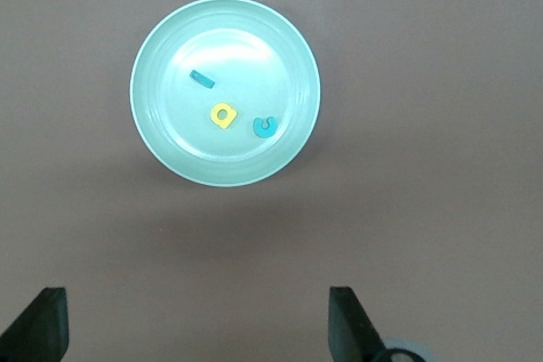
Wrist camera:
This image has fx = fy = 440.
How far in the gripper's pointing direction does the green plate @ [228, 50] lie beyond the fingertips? 32.2 centimetres
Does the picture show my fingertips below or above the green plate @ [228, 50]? below
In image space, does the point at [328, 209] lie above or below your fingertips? above
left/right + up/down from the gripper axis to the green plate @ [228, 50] right by 1.0 centimetres / up by 11.9 centimetres
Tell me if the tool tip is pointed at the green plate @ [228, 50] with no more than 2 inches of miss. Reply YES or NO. NO
